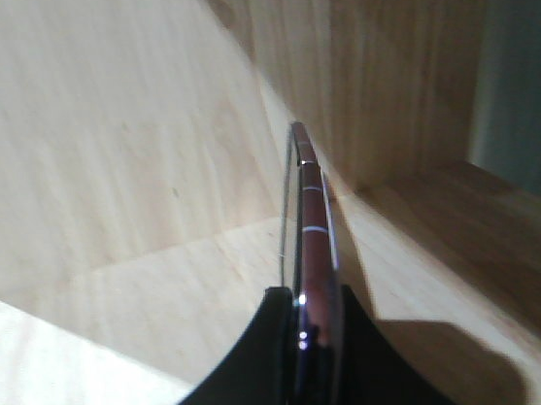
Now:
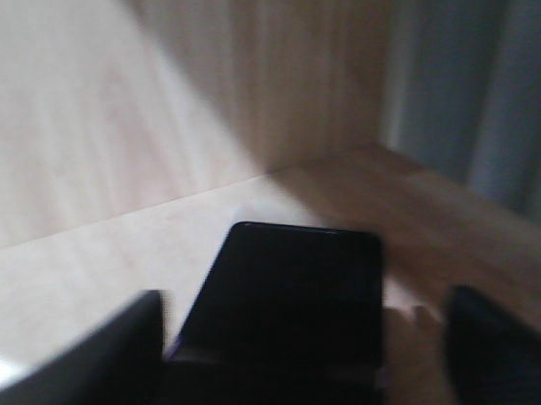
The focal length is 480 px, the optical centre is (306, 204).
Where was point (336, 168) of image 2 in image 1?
[424, 187]
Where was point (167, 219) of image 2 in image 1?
[266, 235]
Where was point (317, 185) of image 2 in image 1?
[406, 203]
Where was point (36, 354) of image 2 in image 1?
[162, 356]
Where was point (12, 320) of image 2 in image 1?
[139, 325]
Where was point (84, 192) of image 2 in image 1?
[198, 211]
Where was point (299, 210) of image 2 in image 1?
[391, 228]
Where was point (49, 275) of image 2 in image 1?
[167, 285]
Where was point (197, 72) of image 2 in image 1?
[298, 100]
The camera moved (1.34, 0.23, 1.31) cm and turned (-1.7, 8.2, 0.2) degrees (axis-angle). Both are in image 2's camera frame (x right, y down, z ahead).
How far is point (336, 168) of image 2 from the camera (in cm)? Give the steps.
Match in image 1: (424, 187)
Lens distortion: small
With the camera's turn undone = (424, 187) rotated by (1.7, -8.2, -0.2) degrees = (353, 173)
Disparity in x = 353 − 336 = 17 px
Pixels from centre = 353 − 306 = 47 px
Depth = (focal length × move right − pixels from centre × move ahead) ÷ disparity = (480 × 1.34 − 47 × 1.31) ÷ 17 = (643.2 − 61.57) ÷ 17 = 581.63 ÷ 17 = 34.2 cm
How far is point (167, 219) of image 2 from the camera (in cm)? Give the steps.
Match in image 1: (266, 235)
Lens distortion: small
With the camera's turn undone = (266, 235) rotated by (1.7, -8.2, -0.2) degrees = (196, 221)
Disparity in x = 196 − 167 = 29 px
Pixels from centre = 196 − 306 = -110 px
Depth = (focal length × move right − pixels from centre × move ahead) ÷ disparity = (480 × 1.34 − (-110) × 1.31) ÷ 29 = (643.2 − (-144.1)) ÷ 29 = 787.3 ÷ 29 = 27.1 cm
